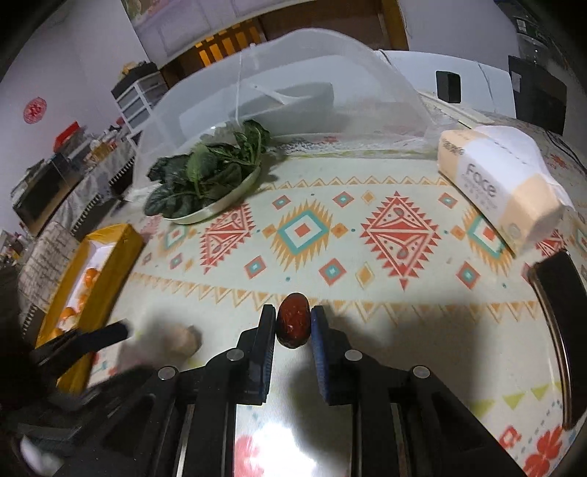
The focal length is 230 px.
How far into the scene is pixel (451, 398), counting from the camera?

1.8 in.

Tell me: pixel (357, 308) or pixel (312, 322), which is nearer the camera?

Pixel (312, 322).

Which of these is closer to the viewer: pixel (330, 240) or pixel (430, 356)?

Pixel (430, 356).

From this vantage point, how far off is pixel (122, 164)?

46.7 in.

